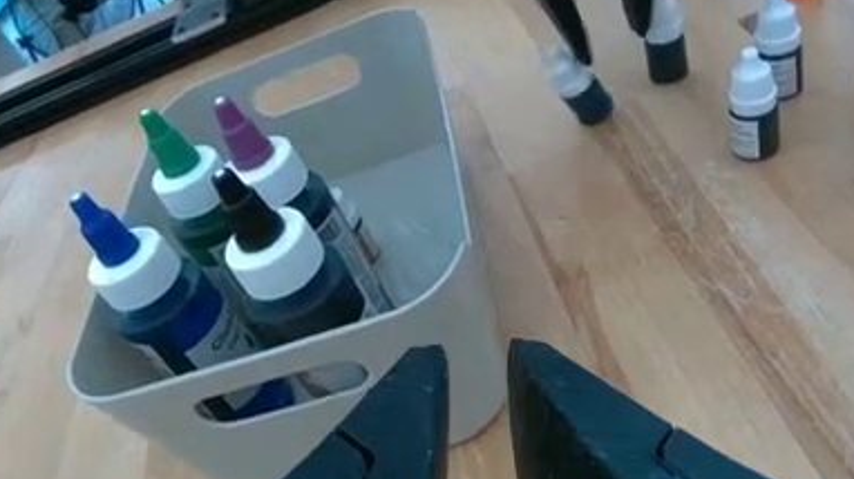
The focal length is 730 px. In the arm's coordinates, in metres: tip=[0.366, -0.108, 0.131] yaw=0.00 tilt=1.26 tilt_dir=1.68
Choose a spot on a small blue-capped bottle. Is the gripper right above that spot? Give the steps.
Small blue-capped bottle: at (582, 99)
Where the gripper would land: below the image
Error right in the image: about 0.044 m
Error up in the image: about 0.236 m
Image right, in the arm's axes = (cos(yaw), sin(yaw)) = (cos(0.00), sin(0.00)) = (1.000, 0.000)
Image up, in the arm's axes = (-sin(yaw), cos(yaw)) = (0.000, 1.000)
Move = error right * image right + error up * image up = 0.044 * (1.000, 0.000) + 0.236 * (0.000, 1.000) = (0.044, 0.236) m
Goal = tip + move = (0.366, -0.108) + (0.044, 0.236) = (0.410, 0.128) m
Distance to move = sqrt(0.044^2 + 0.236^2) = 0.240 m
Lined up (within 0.02 m)? 0.240 >= 0.02, so no
